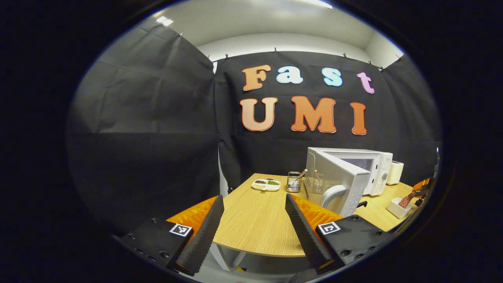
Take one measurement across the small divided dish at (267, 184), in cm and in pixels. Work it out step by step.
Actual size ~ 16.6 cm
Edges: (251, 183), (280, 186)
Apparent size = sqrt((280 - 251)**2 + (186 - 183)**2) = 29 px
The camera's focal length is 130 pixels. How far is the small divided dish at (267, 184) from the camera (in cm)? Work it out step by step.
Distance = focal length * actual size / apparent size = 130 * 16.6 / 29 = 74.4 cm
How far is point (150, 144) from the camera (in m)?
0.49
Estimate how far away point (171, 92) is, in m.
0.62
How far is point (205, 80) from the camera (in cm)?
101.4
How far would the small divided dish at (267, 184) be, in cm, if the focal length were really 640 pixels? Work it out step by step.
Distance = focal length * actual size / apparent size = 640 * 16.6 / 29 = 366.3 cm
